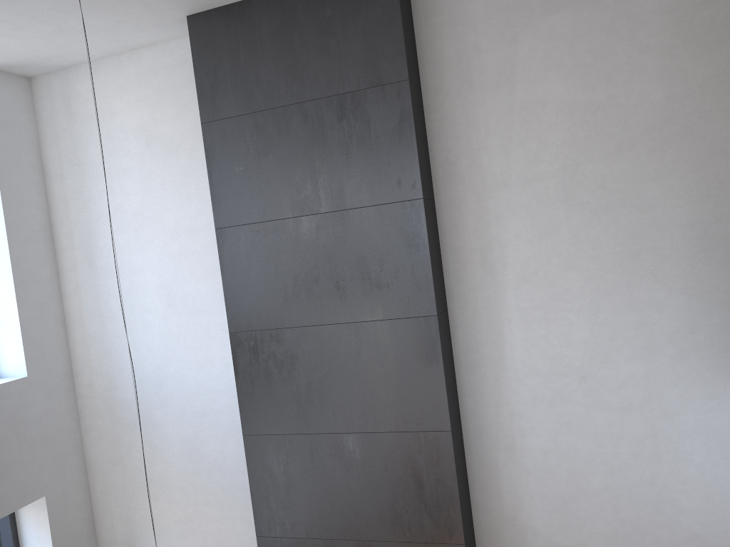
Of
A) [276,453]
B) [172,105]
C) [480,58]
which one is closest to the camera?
[480,58]

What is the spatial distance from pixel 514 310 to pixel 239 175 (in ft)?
6.73

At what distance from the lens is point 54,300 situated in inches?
206

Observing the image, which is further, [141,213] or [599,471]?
[141,213]

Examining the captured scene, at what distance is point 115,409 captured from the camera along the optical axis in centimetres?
521

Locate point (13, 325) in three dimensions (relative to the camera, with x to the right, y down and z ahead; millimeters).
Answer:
(-2730, 407, 4906)

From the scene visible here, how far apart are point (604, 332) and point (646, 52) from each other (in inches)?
66.7

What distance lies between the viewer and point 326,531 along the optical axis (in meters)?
4.31

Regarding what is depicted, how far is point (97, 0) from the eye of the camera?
3934 mm

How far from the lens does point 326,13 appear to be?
4020 millimetres

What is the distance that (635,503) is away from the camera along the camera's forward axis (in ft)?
13.0

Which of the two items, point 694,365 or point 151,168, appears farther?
point 151,168

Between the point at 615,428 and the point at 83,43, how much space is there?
4.54m

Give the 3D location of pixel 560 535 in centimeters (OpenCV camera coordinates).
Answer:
(127, 171, 412)

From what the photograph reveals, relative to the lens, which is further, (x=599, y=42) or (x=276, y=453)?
(x=276, y=453)

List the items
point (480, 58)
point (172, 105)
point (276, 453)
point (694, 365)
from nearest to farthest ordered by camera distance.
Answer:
point (694, 365) → point (480, 58) → point (276, 453) → point (172, 105)

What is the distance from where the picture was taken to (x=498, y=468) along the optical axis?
13.8 feet

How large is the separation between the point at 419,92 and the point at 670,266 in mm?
1889

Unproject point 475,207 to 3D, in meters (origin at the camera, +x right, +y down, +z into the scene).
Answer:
(0.72, -0.43, 4.13)

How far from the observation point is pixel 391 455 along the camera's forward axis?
162 inches

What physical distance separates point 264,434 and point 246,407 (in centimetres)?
23

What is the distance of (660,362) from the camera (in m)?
3.84

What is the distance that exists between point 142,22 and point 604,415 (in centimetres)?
403
